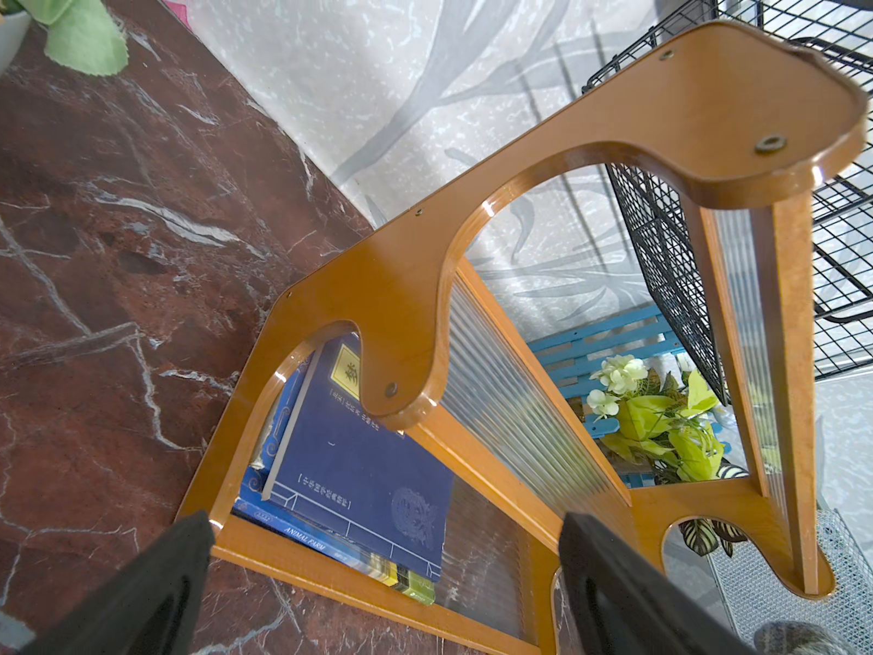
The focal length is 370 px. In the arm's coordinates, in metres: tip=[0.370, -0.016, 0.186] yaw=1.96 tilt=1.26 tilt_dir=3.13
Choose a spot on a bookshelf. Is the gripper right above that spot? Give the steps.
Bookshelf: at (730, 80)
Where the gripper would land: (122, 563)
Offset right in the picture ≈ 0.044 m
Offset up in the picture ≈ 0.129 m
Picture right, in the arm's axes = (cos(yaw), sin(yaw)) = (cos(1.96), sin(1.96)) = (-0.379, 0.925)
Picture up, in the arm's axes = (-sin(yaw), cos(yaw)) = (-0.925, -0.379)
Move = offset right × picture right + offset up × picture up = 0.044 × (-0.379, 0.925) + 0.129 × (-0.925, -0.379) = (-0.136, -0.008) m
Goal = tip + move = (0.370, -0.016) + (-0.136, -0.008) = (0.234, -0.024) m
Length of the move = √((-0.136)² + (-0.008)²) = 0.136 m
Lined up (within 0.02 m)? 0.136 ≥ 0.02, so no
